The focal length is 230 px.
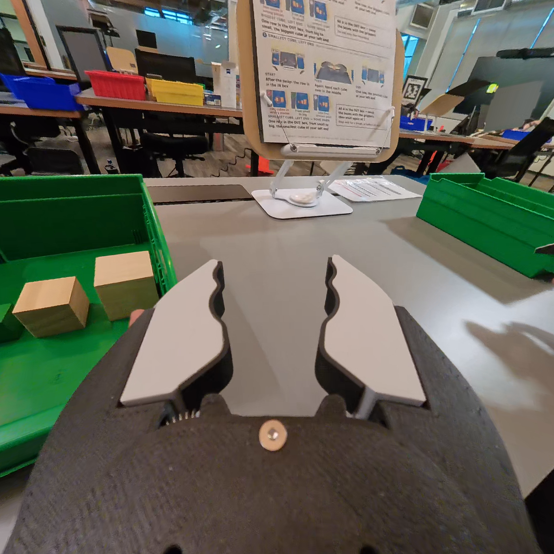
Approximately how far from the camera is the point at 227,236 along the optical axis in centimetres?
42.3

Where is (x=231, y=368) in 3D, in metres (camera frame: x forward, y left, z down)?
(0.082, 0.016, 0.032)

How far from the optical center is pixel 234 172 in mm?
3081

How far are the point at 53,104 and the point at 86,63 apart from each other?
3.312 feet

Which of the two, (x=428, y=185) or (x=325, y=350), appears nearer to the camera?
(x=325, y=350)

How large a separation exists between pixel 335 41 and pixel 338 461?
1.866 ft

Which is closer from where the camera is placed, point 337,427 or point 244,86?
point 337,427

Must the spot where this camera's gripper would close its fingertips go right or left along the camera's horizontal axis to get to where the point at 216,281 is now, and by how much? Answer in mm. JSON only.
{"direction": "left", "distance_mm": 26}

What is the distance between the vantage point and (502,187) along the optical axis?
0.585 meters

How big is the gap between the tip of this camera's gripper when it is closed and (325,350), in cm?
8.0

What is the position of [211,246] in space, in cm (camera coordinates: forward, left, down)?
(39.1, 11.0, -5.2)

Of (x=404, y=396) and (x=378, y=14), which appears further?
(x=378, y=14)

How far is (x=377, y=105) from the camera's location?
0.454m

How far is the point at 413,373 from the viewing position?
66mm

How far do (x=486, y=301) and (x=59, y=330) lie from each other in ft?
1.804

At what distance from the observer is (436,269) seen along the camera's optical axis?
0.415m

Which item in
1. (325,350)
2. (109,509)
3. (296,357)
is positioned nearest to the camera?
(109,509)

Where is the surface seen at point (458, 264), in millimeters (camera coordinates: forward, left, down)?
(434, -338, -23)

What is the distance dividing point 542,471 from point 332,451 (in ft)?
0.906

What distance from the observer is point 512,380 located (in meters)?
0.252

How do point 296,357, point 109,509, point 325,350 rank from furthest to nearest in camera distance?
point 296,357, point 325,350, point 109,509

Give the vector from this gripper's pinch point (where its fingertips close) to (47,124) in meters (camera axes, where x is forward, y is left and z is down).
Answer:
(1.105, 1.231, -0.811)

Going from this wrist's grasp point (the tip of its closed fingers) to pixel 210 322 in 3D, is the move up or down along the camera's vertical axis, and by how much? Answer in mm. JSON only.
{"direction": "down", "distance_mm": 26}

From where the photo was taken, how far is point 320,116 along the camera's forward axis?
0.413m

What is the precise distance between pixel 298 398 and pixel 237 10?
0.524 meters

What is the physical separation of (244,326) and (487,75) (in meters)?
7.431

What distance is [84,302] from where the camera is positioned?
247 mm
